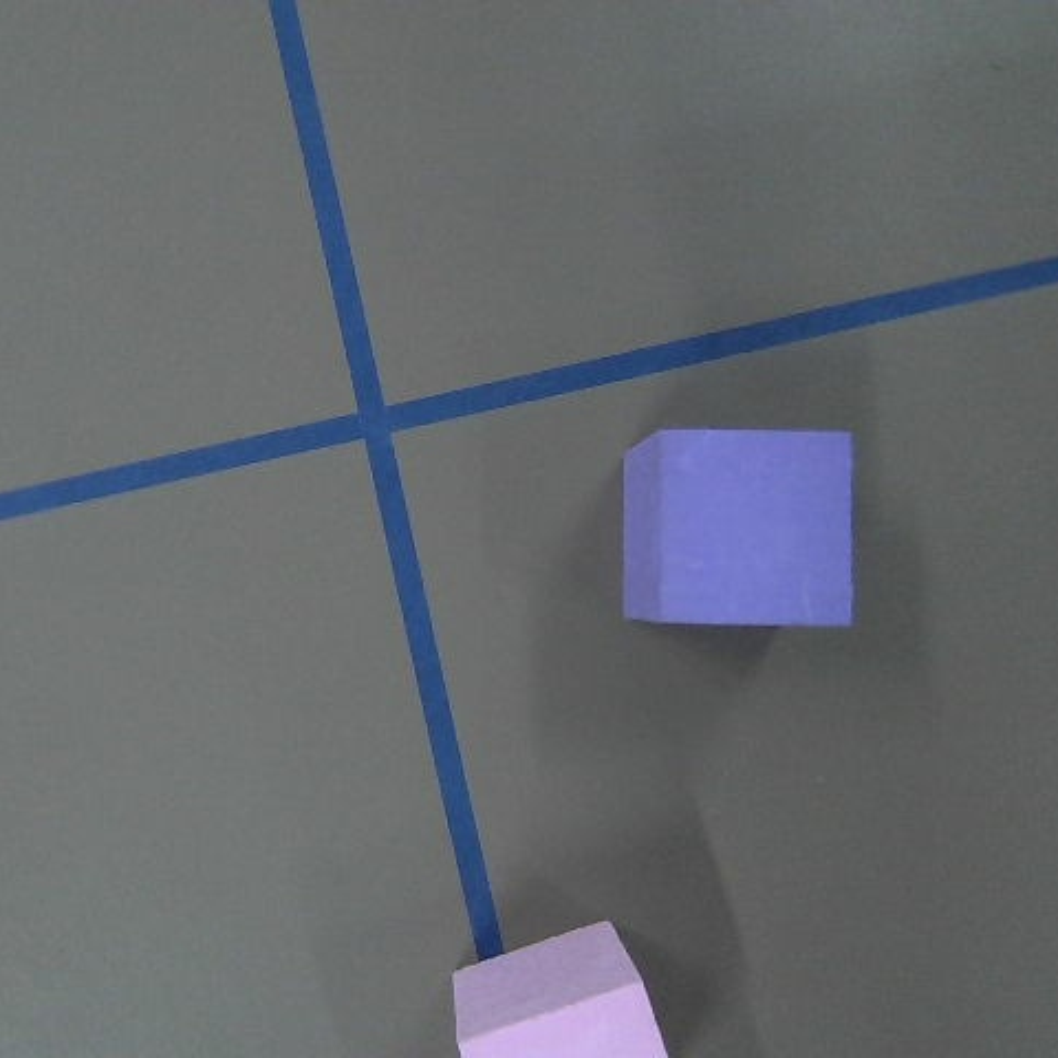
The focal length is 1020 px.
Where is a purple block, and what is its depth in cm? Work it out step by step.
Position in the image: (737, 519)
Opposite edges: (624, 527), (851, 527)
Size in pixels = 851 − 624 = 227 px
Physical size ≈ 7.5 cm
Distance from the camera = focal length × physical size / size in pixels = 1020 × 7.5 / 227 = 33.7 cm
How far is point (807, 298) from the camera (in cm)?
38.0
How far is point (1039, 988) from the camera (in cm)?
37.2
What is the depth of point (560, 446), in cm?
37.8
